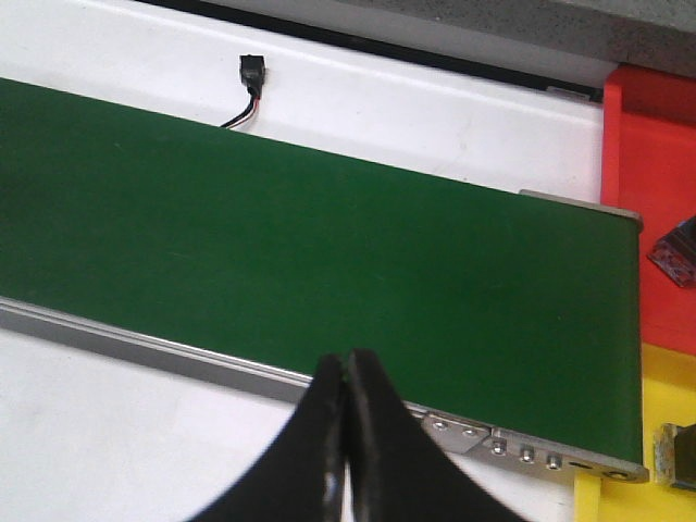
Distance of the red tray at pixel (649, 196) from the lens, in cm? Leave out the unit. 43.1
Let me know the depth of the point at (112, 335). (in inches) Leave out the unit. 11.6
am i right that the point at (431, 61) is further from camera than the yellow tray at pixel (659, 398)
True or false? true
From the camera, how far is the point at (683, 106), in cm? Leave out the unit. 45.3
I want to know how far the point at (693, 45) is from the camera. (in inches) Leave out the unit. 15.6
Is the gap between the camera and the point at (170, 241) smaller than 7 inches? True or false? false
